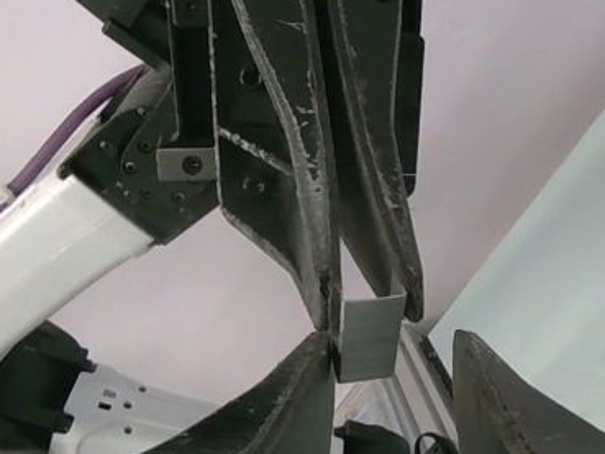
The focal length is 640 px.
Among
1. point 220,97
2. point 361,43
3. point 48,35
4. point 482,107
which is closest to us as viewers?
point 361,43

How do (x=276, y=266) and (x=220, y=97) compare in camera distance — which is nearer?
(x=220, y=97)

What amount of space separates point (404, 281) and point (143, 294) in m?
0.64

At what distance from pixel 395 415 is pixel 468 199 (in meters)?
0.26

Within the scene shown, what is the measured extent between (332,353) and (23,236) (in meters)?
0.23

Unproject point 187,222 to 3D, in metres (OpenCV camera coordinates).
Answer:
(-0.051, -0.002, 0.303)

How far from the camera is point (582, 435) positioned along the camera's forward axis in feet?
0.26

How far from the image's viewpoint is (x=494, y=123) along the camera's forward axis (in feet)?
2.35

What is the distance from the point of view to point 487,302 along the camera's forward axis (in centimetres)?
68.1

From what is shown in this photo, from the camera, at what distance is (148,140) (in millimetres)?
286

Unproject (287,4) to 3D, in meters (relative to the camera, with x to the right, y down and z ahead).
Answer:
(-0.003, -0.049, 0.147)

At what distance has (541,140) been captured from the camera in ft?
2.38

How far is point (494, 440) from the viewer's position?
82 mm

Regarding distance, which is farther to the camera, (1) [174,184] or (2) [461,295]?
(2) [461,295]

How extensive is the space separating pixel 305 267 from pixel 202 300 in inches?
24.31

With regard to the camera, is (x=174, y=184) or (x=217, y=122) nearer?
(x=217, y=122)

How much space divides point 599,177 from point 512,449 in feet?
2.03

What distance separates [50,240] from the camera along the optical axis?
32.1 centimetres

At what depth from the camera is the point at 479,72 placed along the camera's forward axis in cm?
69.6

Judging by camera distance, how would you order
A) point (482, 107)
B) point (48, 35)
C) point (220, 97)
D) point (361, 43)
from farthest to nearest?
point (482, 107), point (48, 35), point (220, 97), point (361, 43)

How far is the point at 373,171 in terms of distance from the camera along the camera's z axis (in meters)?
0.14

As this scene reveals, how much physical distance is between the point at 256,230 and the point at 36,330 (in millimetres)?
263

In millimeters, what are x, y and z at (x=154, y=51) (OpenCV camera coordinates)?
(-52, -62, 243)
